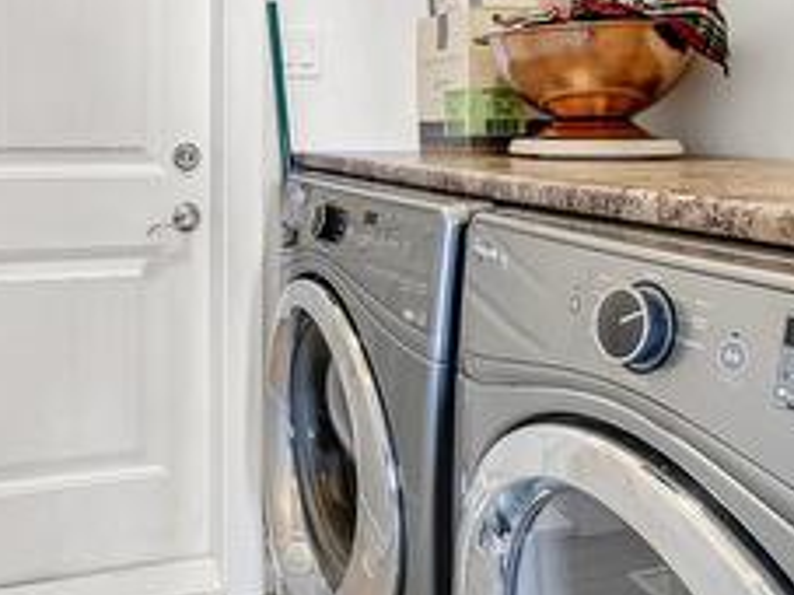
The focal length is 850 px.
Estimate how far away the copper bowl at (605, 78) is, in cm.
137.1
